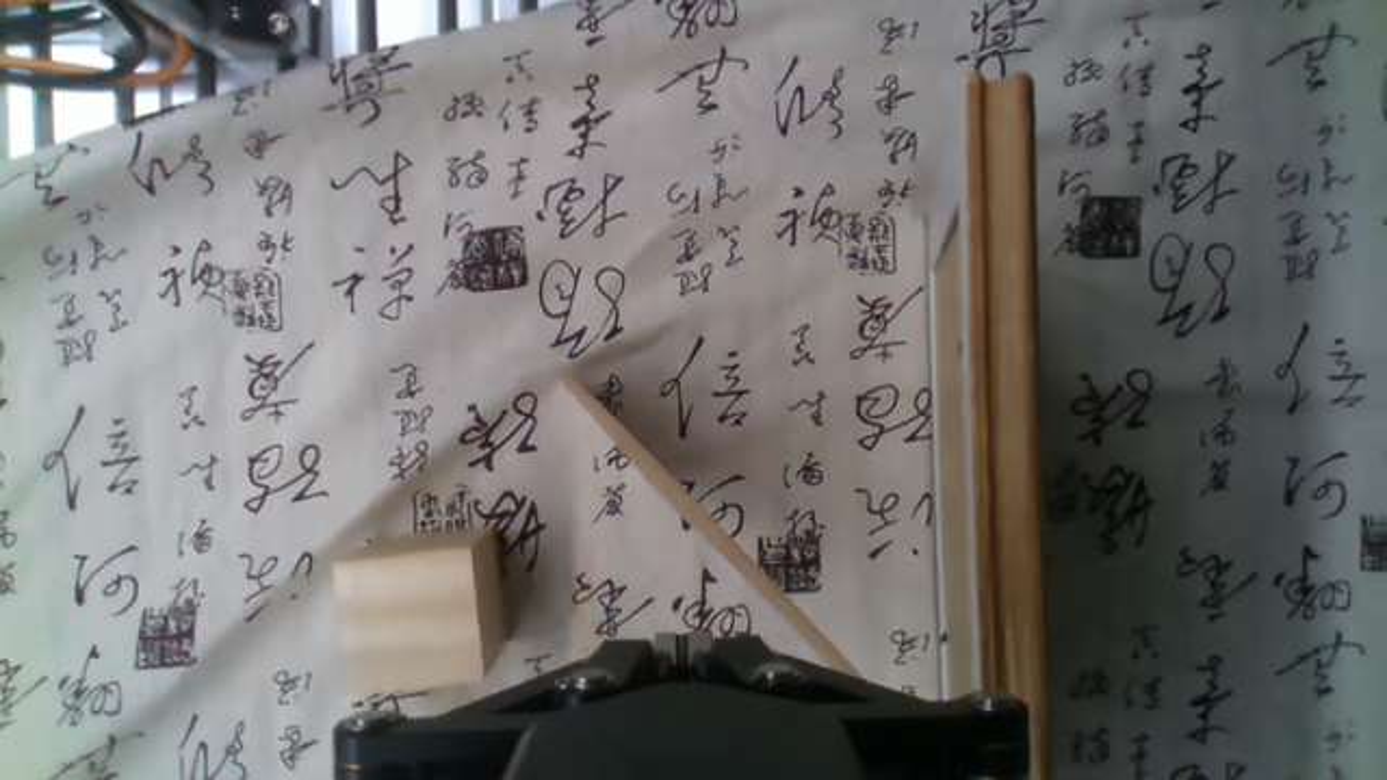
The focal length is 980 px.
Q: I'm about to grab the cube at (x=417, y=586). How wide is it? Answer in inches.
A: 2.8 in
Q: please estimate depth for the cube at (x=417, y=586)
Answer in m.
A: 0.432 m
